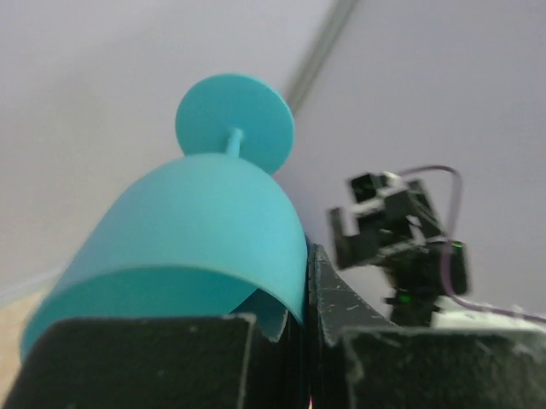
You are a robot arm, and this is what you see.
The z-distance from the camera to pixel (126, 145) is 63.5 centimeters.
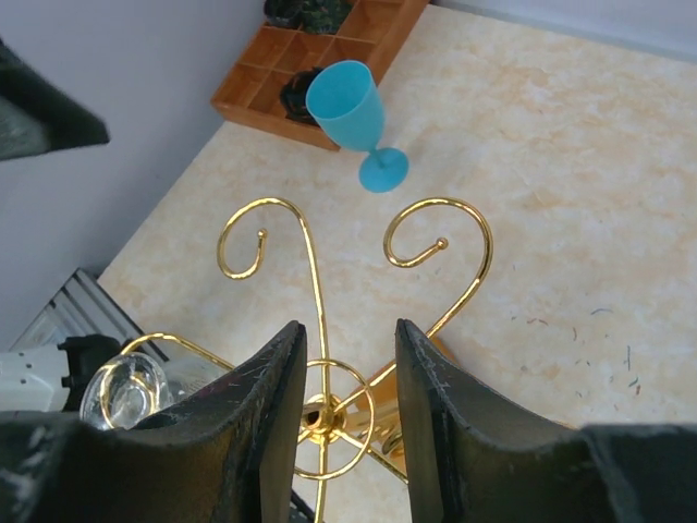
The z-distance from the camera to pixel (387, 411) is 51.6 centimeters.
